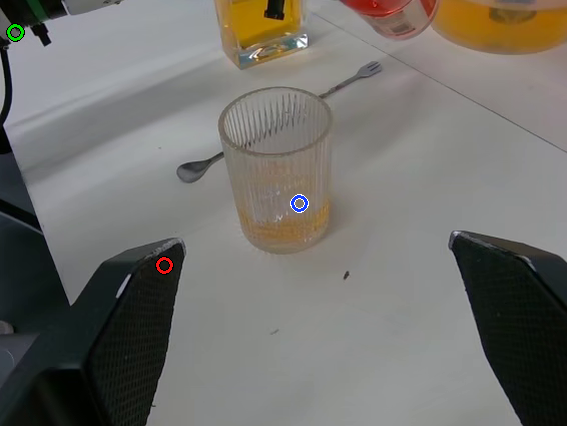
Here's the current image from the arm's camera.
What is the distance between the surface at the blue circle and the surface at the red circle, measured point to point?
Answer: 16.6 cm
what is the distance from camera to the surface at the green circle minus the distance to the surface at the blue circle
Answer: 5.1 cm
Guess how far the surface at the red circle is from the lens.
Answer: 8.9 cm
